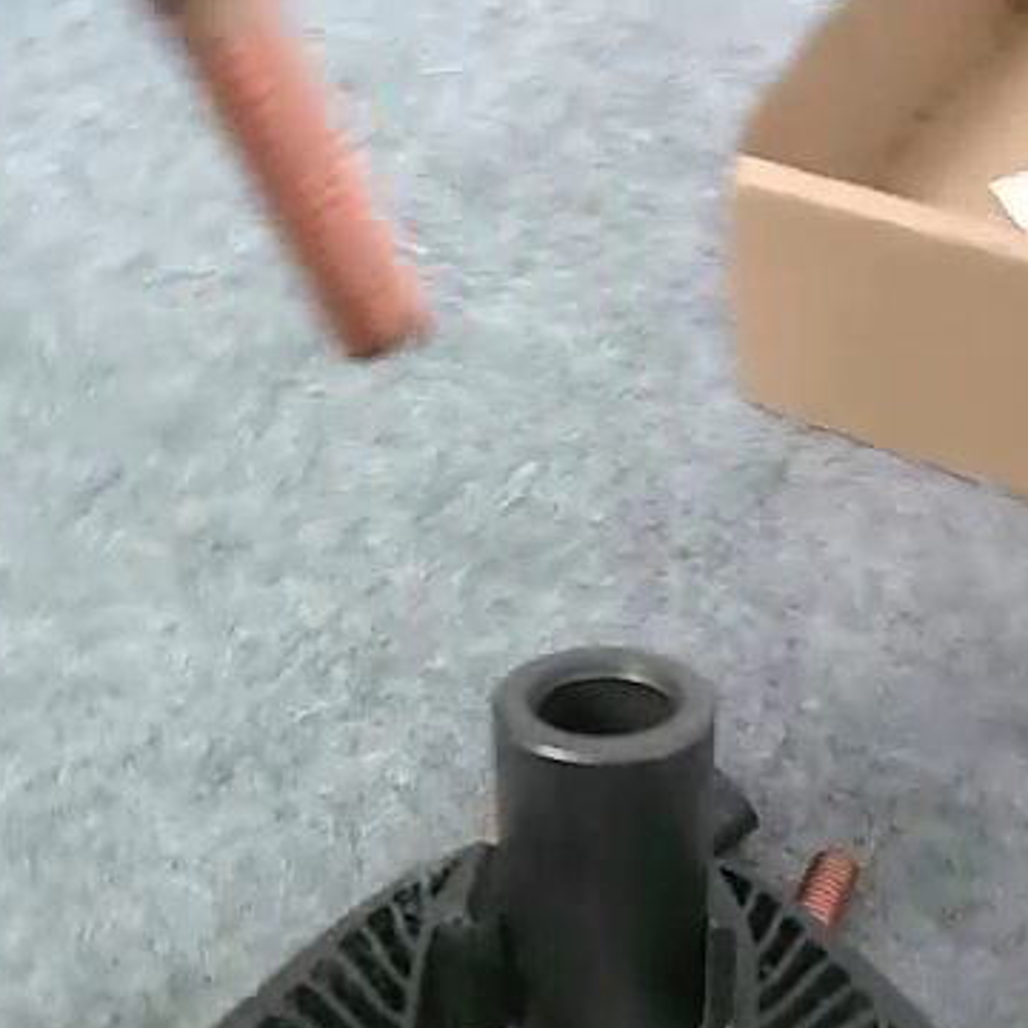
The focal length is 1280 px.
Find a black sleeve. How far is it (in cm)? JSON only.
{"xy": [603, 806], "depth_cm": 11.3}
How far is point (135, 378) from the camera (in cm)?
35.1
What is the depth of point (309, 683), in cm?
29.1
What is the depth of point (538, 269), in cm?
35.9
